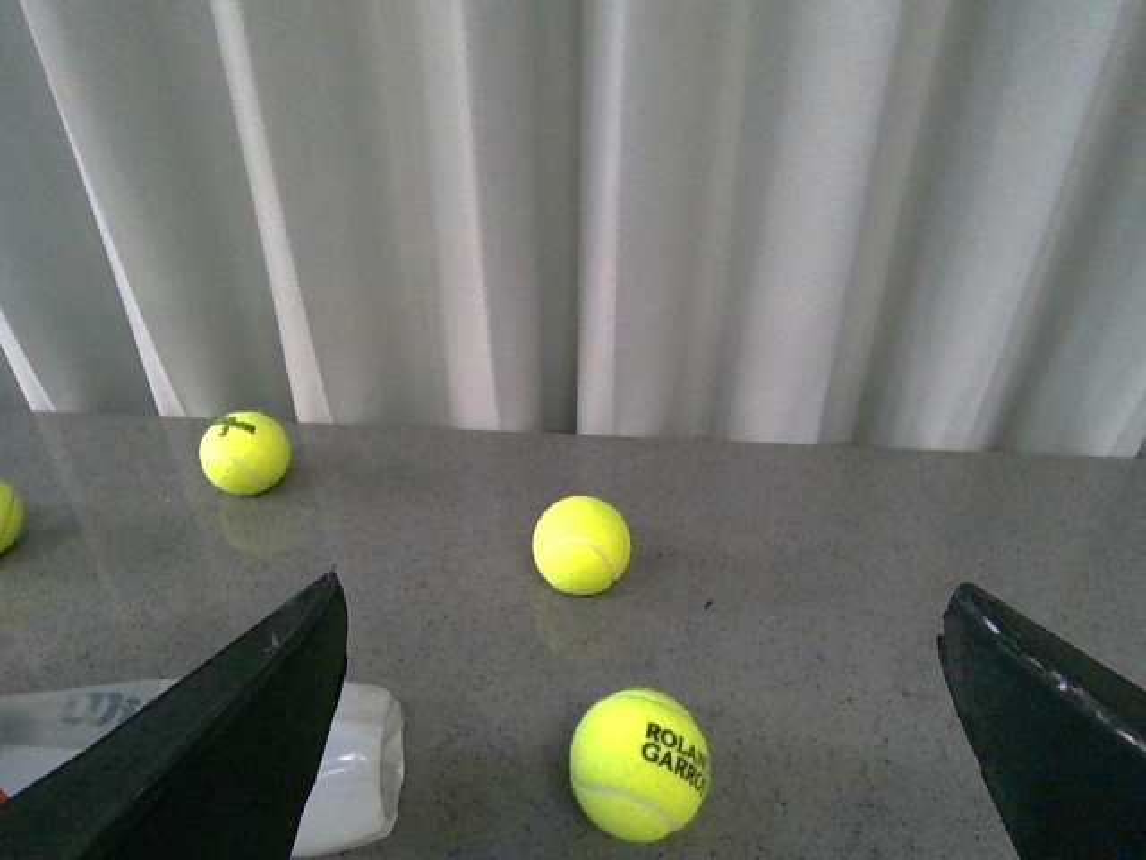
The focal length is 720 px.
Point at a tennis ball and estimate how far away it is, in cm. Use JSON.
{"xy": [638, 753], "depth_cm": 32.2}
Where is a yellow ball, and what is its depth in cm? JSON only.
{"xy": [244, 448], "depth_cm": 56.2}
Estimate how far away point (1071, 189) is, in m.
0.563
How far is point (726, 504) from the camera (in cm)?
59.5
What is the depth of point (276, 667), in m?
0.080
